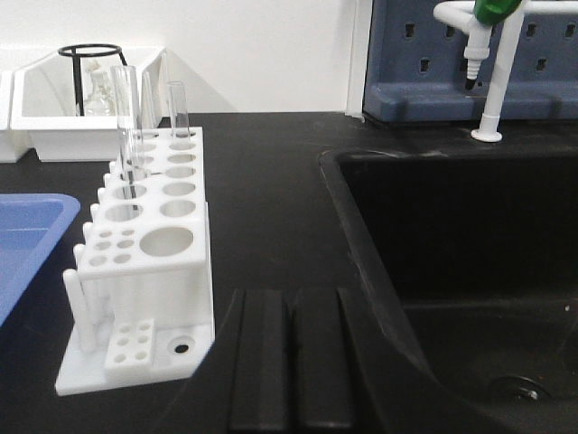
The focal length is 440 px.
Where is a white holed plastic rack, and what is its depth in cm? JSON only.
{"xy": [139, 289], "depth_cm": 29.2}
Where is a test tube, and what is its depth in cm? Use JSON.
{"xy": [177, 99], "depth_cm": 38.8}
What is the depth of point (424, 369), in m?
0.29
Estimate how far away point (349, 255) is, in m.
0.42
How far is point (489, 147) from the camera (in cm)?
67.2
